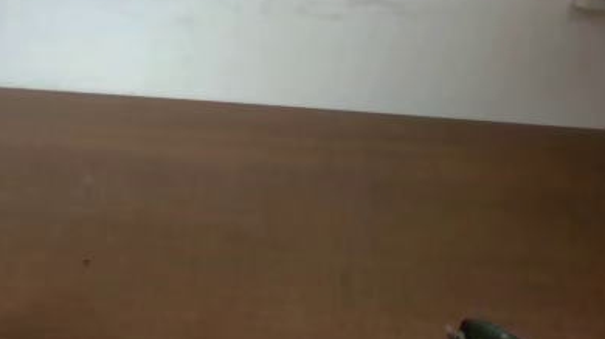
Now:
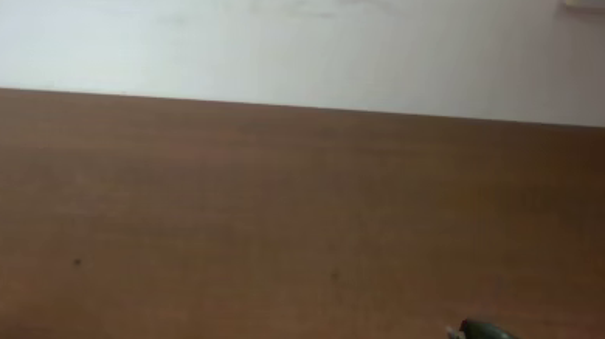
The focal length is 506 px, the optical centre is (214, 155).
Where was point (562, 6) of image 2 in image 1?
[574, 9]
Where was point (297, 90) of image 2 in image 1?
[305, 91]
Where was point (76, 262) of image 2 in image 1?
[85, 262]
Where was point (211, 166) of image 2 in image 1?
[219, 167]
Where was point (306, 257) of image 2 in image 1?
[315, 259]
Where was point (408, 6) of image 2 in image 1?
[418, 8]
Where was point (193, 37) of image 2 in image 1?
[201, 38]
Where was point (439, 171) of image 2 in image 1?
[448, 173]
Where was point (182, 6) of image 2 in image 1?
[191, 7]
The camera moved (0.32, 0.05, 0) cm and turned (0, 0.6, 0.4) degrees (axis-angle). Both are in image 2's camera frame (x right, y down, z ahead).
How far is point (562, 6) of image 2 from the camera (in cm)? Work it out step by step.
Same point in image 1: (574, 9)
Lens distortion: small
With the camera's turn undone = (574, 9) rotated by (0, -0.6, -0.4) degrees = (565, 8)
Shift in x = 565 - 562 = 3 px, too small to triangulate
Depth ≈ 54.6 cm
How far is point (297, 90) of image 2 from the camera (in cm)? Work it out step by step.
Same point in image 1: (305, 91)
Lens distortion: small
With the camera's turn undone = (305, 91) rotated by (0, -0.6, -0.4) degrees = (299, 91)
Shift in x = 299 - 297 = 2 px, too small to triangulate
Depth ≈ 61.6 cm
